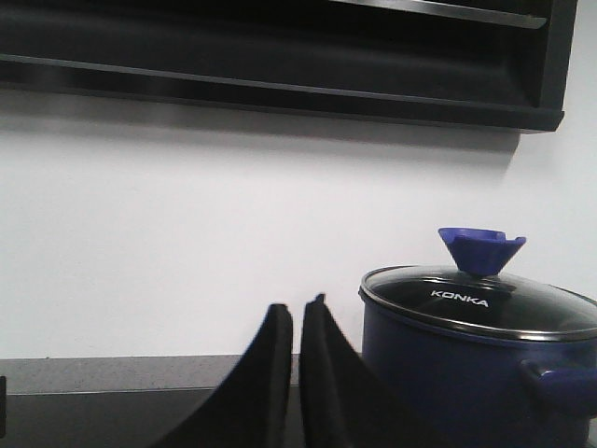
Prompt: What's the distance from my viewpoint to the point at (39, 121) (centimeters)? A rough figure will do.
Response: Roughly 51 cm

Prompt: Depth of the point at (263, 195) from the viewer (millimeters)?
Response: Roughly 562 mm

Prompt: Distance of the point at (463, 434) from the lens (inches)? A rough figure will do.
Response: Roughly 11 in

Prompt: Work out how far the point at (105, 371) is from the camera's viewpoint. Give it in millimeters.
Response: Roughly 511 mm

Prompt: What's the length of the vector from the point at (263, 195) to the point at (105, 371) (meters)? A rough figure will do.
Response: Roughly 0.26 m

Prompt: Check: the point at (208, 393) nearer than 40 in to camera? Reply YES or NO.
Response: YES

